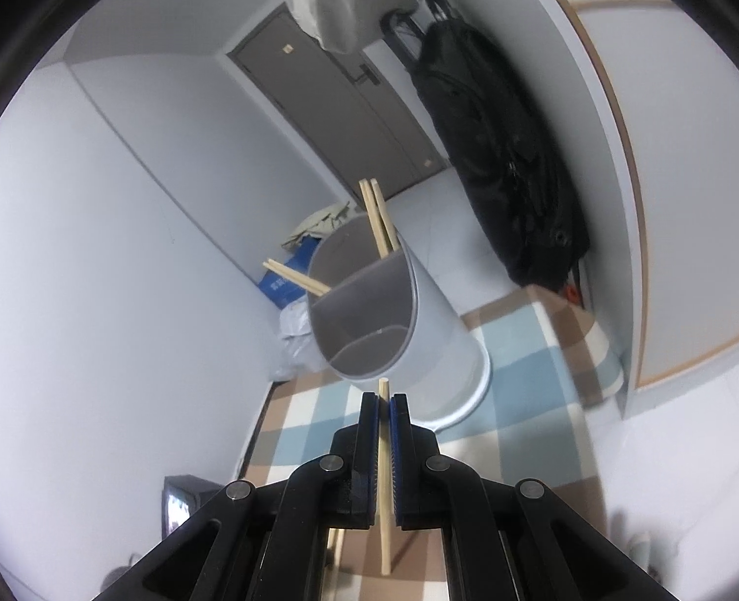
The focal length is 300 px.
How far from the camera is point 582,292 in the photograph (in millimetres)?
539

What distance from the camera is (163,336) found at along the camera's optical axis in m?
0.960

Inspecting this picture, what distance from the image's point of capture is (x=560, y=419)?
18.6 centimetres

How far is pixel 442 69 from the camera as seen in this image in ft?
0.943

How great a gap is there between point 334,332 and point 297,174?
2.166m

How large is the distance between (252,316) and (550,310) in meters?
1.301

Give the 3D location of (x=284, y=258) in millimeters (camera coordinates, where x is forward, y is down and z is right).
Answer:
(1705, -250, -492)

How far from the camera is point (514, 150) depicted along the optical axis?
1.031 ft

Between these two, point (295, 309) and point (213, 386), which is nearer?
point (213, 386)

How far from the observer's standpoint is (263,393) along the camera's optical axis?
4.075 ft

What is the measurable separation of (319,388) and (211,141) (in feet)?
5.849

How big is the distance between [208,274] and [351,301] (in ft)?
3.974

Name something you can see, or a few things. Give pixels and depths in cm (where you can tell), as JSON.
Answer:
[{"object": "white divided utensil holder", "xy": [403, 318]}, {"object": "single chopstick", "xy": [384, 475]}, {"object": "black bag", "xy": [501, 146], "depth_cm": 31.2}]

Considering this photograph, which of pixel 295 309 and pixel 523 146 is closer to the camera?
pixel 523 146

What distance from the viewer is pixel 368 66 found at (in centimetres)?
177.6

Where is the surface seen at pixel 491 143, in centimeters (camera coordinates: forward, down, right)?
(31.0, -19.4, 14.5)

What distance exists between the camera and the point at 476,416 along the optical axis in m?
0.244

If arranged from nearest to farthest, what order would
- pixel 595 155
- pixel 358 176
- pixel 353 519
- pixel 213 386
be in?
pixel 353 519, pixel 595 155, pixel 213 386, pixel 358 176
